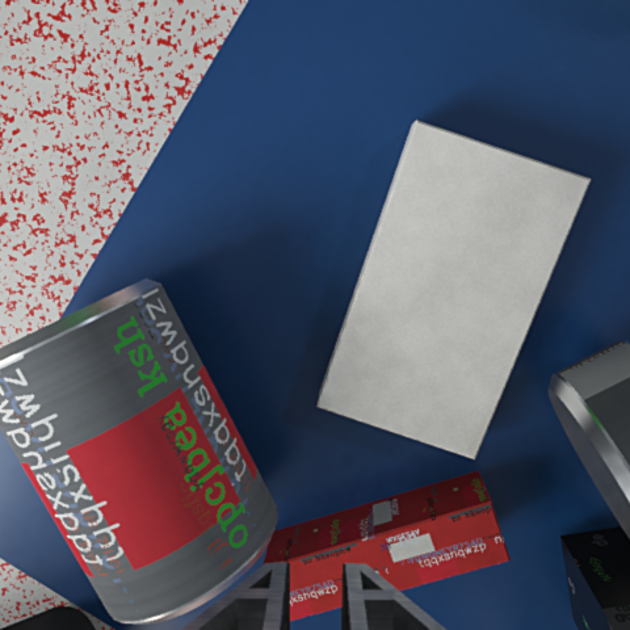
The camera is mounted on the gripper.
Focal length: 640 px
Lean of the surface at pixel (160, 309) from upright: 6°
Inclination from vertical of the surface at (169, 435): 44°
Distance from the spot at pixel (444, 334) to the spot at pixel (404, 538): 8.4 cm
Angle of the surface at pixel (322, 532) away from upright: 0°
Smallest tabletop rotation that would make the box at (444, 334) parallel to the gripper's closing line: 72°
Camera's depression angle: 78°
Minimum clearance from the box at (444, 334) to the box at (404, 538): 1.5 cm
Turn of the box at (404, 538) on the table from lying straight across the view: 20°
